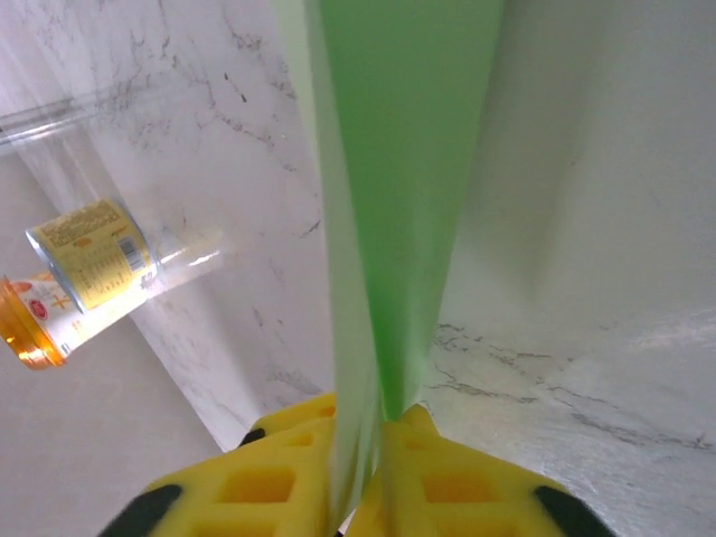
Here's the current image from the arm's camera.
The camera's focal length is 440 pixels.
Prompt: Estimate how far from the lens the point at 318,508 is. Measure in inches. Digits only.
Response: 2.4

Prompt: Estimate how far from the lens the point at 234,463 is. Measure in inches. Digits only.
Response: 2.8

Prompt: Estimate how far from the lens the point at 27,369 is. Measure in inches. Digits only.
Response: 24.1

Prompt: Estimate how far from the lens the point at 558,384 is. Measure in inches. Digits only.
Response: 4.5

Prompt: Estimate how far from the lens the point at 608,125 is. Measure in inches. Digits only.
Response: 3.0

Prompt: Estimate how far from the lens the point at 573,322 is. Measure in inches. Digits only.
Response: 4.0

